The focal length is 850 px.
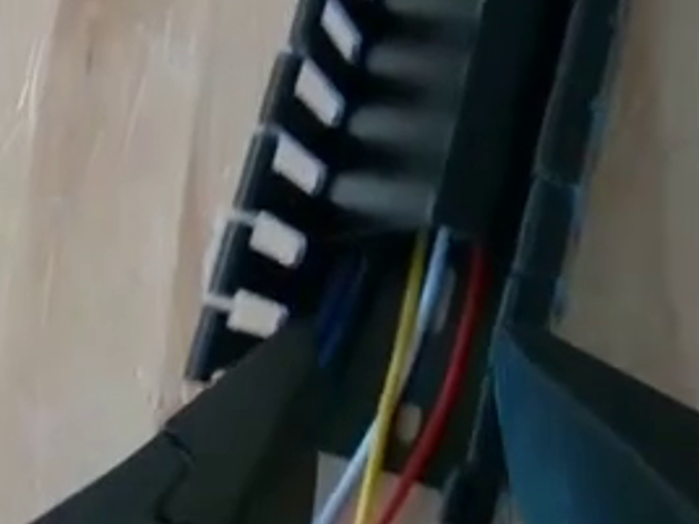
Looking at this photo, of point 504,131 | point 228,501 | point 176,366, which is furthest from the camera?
point 176,366

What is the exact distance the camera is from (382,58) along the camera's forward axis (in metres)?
0.175

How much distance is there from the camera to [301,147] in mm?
167

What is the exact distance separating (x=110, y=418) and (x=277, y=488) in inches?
4.90

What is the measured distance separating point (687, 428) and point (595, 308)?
0.088 metres

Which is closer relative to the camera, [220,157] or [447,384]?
[447,384]

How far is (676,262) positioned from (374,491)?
0.072m

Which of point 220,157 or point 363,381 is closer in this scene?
point 363,381

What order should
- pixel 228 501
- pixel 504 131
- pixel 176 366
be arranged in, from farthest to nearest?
pixel 176 366 → pixel 504 131 → pixel 228 501

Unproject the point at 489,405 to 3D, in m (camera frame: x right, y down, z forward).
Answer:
(0.025, 0.025, 0.152)

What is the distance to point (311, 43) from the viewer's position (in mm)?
164

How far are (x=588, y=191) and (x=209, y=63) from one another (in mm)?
92

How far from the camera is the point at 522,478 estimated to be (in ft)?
0.318

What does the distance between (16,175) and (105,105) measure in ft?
0.095

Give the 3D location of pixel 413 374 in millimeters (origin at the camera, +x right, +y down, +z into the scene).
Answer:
(12, 21, 163)

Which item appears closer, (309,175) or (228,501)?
(228,501)

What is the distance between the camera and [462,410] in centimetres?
15.9

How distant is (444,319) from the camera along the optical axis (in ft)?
0.534

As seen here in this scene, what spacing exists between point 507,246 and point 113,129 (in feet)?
0.329

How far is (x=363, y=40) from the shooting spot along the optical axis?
17.6 centimetres

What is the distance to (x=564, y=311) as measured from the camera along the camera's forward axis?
16.3cm

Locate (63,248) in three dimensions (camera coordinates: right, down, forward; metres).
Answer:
(-0.068, -0.003, 0.198)

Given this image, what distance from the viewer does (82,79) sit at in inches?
8.15
